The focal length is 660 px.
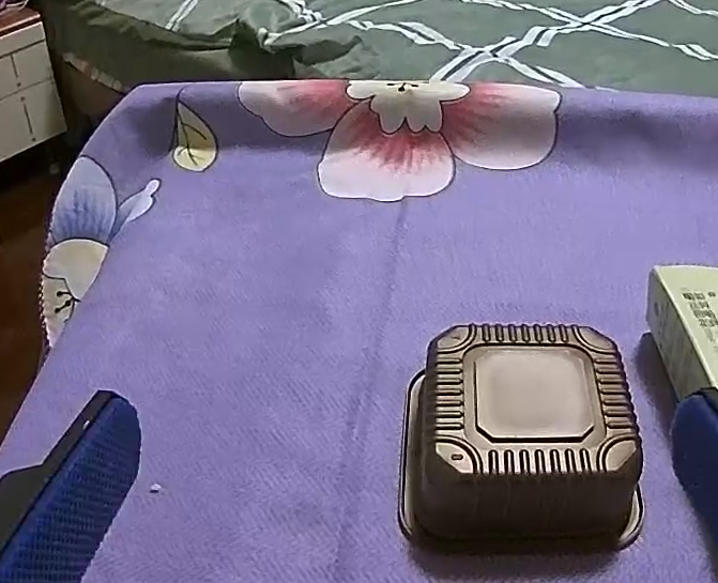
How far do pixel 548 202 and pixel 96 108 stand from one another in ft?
4.914

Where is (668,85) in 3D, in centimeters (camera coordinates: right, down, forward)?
(41.2, -26.9, 77.8)

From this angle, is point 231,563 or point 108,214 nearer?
point 231,563

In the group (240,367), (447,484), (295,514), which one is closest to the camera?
(447,484)

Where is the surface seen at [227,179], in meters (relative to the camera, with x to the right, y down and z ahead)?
(-0.066, -0.055, 0.320)

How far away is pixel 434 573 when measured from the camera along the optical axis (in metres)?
0.163

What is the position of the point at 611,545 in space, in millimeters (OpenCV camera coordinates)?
(68, 72, 164)

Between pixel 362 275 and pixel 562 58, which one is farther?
pixel 562 58

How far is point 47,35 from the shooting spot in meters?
1.561

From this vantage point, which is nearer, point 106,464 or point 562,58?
point 106,464

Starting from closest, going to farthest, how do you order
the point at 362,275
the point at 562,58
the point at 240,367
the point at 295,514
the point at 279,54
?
the point at 295,514 → the point at 240,367 → the point at 362,275 → the point at 562,58 → the point at 279,54

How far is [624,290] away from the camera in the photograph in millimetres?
243

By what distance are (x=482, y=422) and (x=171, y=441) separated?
0.320 ft

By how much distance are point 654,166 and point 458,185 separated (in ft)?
0.335

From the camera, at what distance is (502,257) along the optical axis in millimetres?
264

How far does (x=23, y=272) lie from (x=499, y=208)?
150.3 cm

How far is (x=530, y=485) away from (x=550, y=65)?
0.797 metres

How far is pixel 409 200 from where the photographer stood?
0.298m

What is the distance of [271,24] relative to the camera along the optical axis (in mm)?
1018

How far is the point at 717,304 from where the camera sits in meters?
0.190

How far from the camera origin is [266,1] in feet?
3.532

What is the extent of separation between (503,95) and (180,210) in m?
0.172

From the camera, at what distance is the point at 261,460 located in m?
0.195
